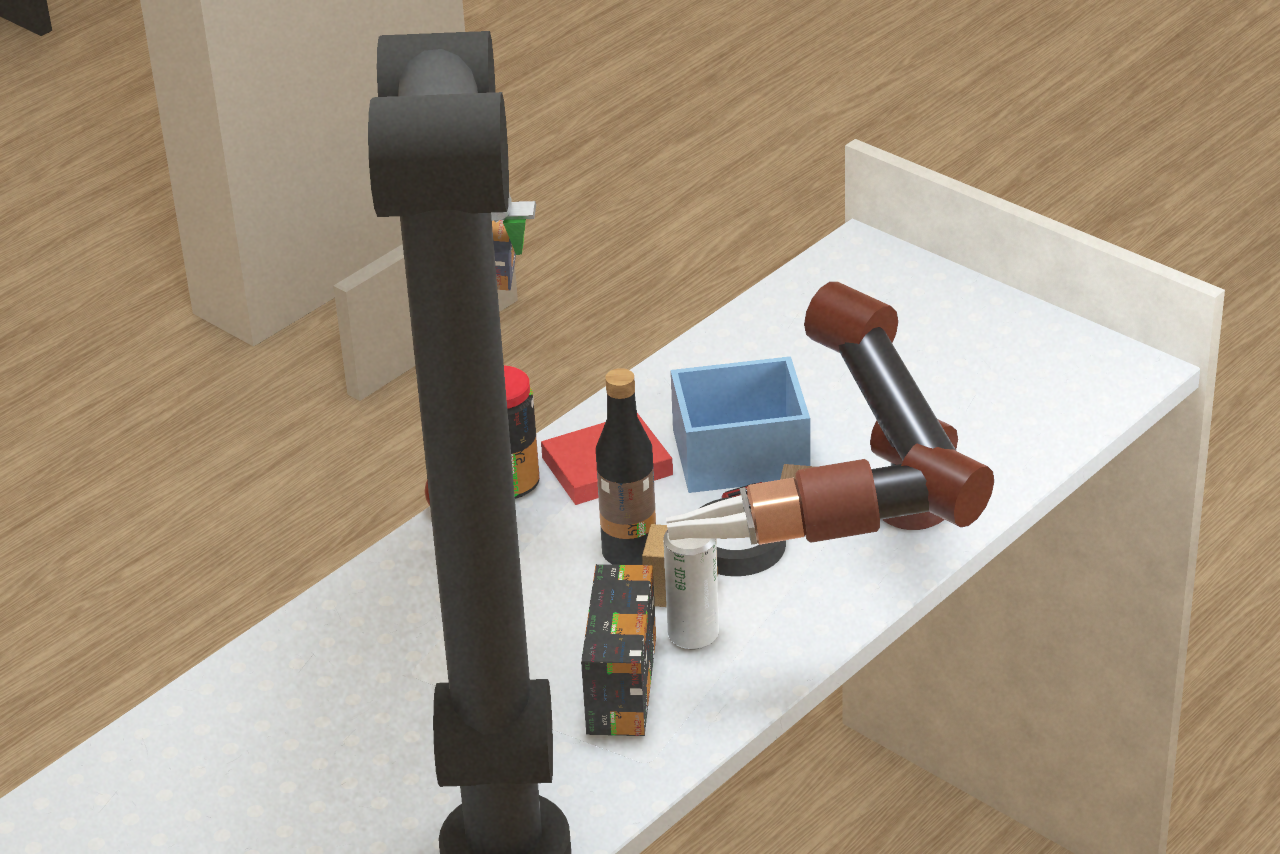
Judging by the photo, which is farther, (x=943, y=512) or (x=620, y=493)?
(x=620, y=493)

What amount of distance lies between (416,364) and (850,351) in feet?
1.977

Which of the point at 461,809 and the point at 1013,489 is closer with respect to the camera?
the point at 461,809

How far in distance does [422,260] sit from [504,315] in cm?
269.8

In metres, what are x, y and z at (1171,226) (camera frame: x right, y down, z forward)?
(0.970, -0.366, 5.037)

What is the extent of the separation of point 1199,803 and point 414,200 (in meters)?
2.085

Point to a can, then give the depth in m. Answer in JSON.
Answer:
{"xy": [691, 591], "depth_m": 2.796}

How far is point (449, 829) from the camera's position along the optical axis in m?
2.607

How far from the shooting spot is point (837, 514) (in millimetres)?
2635

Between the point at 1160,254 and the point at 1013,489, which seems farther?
the point at 1160,254

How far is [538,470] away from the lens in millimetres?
3067

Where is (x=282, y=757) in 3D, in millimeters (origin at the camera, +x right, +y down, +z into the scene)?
(-356, 329, 2745)

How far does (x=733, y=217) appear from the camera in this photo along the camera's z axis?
5121 mm

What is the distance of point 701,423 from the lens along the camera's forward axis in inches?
123.67

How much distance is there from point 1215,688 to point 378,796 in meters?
1.745

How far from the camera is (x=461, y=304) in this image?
221.8cm

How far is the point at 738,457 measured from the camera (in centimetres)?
303.6

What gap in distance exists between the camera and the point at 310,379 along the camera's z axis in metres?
4.764

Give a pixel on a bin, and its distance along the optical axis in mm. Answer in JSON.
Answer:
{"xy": [739, 422], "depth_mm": 3016}
